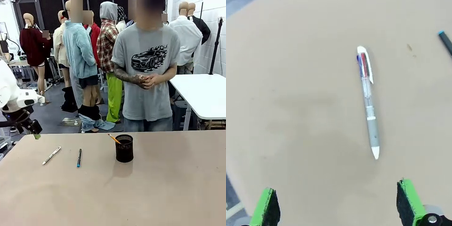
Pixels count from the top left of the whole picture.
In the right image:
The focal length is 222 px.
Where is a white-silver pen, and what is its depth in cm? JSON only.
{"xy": [368, 105], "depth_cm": 26.9}
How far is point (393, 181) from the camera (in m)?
0.283
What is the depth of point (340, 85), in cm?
27.9
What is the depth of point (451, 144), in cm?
26.5
